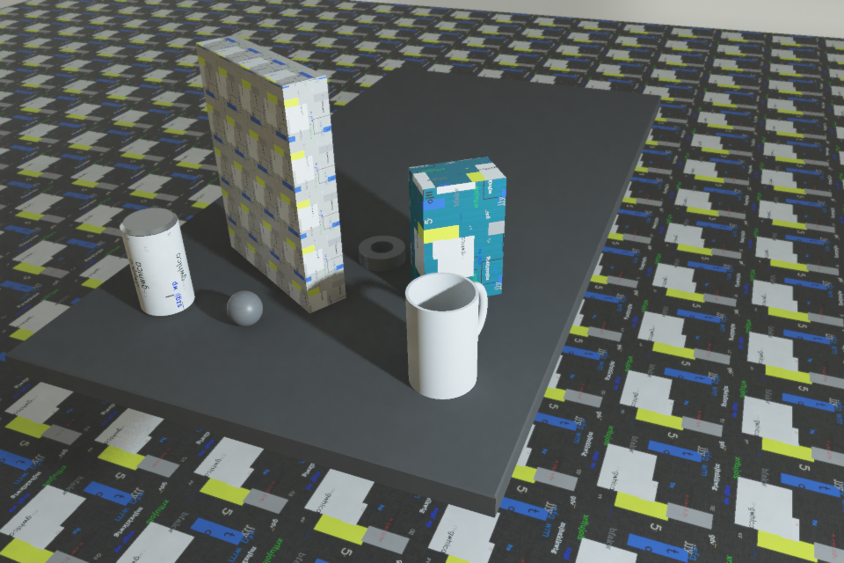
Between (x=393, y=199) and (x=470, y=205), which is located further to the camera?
(x=393, y=199)

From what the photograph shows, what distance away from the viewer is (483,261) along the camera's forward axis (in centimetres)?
94.9

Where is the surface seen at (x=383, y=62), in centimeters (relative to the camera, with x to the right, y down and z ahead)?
(-21.4, -122.5, 430.0)

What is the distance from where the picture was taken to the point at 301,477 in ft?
5.666

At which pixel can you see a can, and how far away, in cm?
(157, 261), 91.0 cm

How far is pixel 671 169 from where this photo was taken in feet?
9.995

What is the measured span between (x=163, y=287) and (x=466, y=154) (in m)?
0.622

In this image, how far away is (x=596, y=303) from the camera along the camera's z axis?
2.279 m

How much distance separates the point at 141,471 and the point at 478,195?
122.8cm

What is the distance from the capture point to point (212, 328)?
36.77 inches

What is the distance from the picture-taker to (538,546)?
5.110ft

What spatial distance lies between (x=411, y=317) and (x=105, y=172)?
106.63 inches

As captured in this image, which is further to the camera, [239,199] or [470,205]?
[239,199]

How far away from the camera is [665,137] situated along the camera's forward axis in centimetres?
331.6

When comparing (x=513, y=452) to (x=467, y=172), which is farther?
(x=467, y=172)

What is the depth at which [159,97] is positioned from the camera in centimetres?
388.2

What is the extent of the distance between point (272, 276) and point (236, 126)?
200 millimetres

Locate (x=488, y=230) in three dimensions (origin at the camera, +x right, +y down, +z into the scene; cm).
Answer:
(8.0, -6.1, 92.7)
